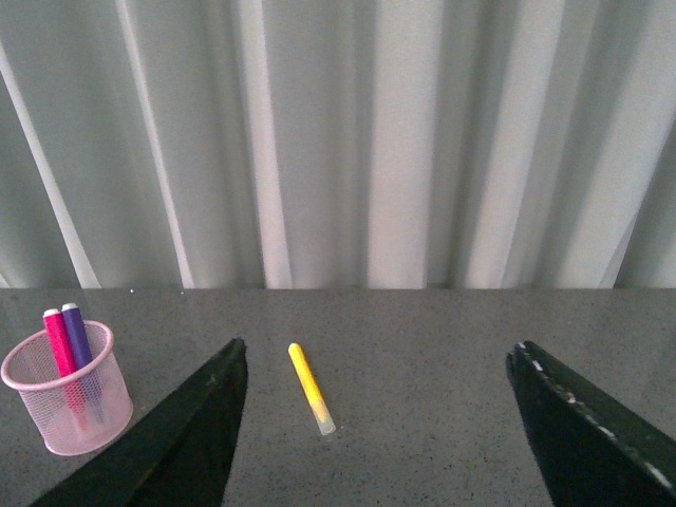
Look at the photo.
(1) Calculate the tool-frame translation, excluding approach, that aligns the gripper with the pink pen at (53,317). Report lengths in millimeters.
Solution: In the gripper's own frame, pointing the fingers straight at the pink pen at (53,317) calls for a shift of 280 mm to the left and 177 mm down.
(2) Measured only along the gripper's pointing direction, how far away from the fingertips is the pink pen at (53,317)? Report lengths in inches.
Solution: Along where the gripper points, the separation between its tips and the pink pen at (53,317) is 9.4 in.
